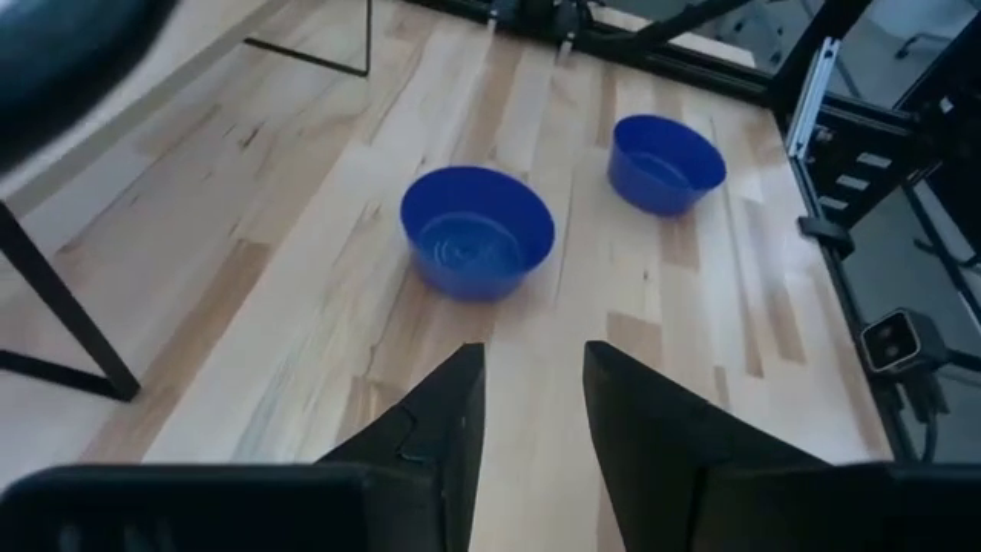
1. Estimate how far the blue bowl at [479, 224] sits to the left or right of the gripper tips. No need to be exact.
25 millimeters left
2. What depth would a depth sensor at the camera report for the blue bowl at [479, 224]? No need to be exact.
roughly 445 millimeters
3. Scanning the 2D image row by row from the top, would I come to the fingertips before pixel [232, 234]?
no
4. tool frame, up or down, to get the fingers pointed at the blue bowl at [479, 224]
down
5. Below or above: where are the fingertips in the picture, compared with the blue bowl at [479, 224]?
below
